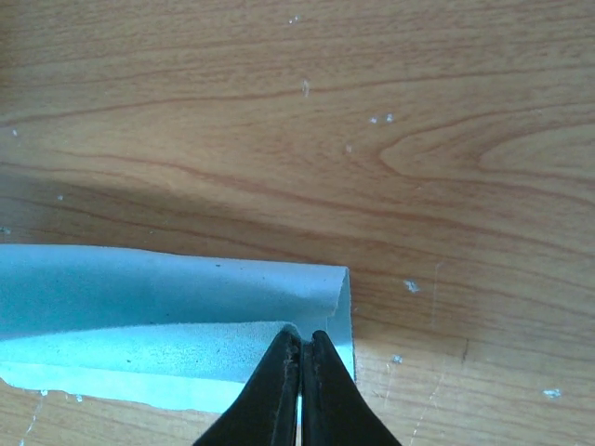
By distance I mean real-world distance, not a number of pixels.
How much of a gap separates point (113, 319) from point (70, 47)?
90mm

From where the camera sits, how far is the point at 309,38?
10.2 centimetres

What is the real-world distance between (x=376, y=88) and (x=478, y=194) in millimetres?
40

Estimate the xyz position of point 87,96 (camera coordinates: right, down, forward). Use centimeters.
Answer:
(-7.0, -4.2, 12.0)

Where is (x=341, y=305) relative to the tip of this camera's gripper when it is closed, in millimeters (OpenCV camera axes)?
(11, -9, 6)

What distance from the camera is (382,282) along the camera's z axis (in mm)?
107

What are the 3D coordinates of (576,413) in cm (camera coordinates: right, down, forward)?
(7.7, 5.3, 10.0)

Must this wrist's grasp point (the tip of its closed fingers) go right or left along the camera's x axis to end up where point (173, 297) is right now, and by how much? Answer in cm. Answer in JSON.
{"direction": "left", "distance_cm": 3.9}

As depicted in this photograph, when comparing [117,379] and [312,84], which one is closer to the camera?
[312,84]

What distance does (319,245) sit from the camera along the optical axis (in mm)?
110

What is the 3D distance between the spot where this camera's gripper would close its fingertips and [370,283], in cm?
2.7

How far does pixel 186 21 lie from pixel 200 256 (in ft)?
0.237

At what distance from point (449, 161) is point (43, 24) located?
137 millimetres

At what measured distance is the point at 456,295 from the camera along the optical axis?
10.3 centimetres

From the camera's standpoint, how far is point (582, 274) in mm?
95

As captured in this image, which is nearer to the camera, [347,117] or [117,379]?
[347,117]

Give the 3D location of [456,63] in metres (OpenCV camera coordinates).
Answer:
(0.042, -0.041, 0.095)

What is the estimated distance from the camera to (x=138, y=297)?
0.111m

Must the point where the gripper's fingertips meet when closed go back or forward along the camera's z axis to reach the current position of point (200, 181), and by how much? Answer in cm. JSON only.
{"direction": "forward", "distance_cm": 2.0}

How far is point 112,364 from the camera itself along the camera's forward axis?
4.18 inches

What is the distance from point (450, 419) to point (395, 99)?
9.5cm

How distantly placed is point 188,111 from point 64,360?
0.277 ft

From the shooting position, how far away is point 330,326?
101 mm

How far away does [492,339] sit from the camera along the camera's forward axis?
102 millimetres
